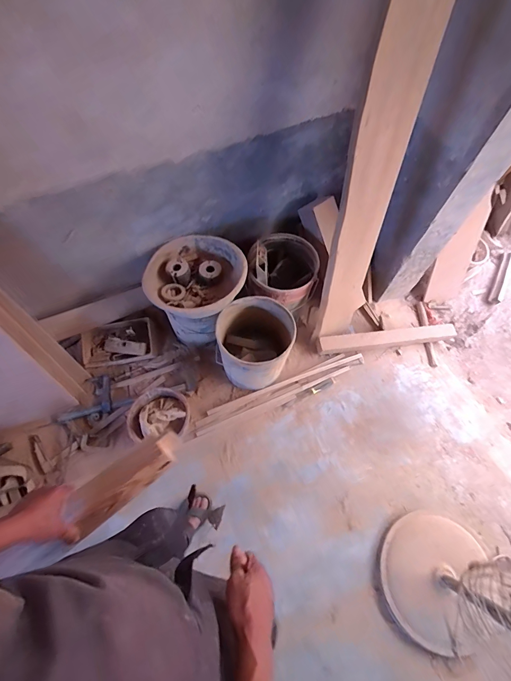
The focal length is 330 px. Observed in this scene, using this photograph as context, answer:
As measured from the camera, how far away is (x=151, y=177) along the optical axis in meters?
1.105

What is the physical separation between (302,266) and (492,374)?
1.127 metres

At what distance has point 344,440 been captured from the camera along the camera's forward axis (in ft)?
4.817

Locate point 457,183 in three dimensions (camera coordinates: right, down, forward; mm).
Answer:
(658, -511, 1073)

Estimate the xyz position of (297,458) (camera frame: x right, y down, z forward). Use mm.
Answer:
(181, 507, 1418)

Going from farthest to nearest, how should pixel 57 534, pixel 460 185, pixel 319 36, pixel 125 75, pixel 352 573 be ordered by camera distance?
pixel 352 573, pixel 460 185, pixel 319 36, pixel 125 75, pixel 57 534

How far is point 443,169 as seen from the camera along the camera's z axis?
1.112m

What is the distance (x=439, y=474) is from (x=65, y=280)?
172.4 cm

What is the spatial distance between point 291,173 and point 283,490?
4.219 ft

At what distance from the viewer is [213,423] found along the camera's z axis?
1434 mm

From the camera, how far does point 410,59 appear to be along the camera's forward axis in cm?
77.6

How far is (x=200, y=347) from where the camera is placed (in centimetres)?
155.0

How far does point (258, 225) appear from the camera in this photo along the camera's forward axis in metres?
1.453

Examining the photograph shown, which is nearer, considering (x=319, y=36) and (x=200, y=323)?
(x=319, y=36)

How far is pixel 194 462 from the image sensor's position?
4.554ft

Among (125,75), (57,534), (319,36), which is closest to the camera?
(57,534)

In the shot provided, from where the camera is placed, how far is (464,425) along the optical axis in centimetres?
149.9

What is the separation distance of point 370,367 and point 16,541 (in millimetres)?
1423

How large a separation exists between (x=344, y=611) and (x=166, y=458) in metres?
1.036

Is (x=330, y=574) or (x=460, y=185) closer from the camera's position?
(x=460, y=185)

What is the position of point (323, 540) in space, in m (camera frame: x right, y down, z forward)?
(0.258, 0.767, 1.260)

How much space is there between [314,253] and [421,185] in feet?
1.558

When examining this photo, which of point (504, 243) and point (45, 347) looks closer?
point (45, 347)
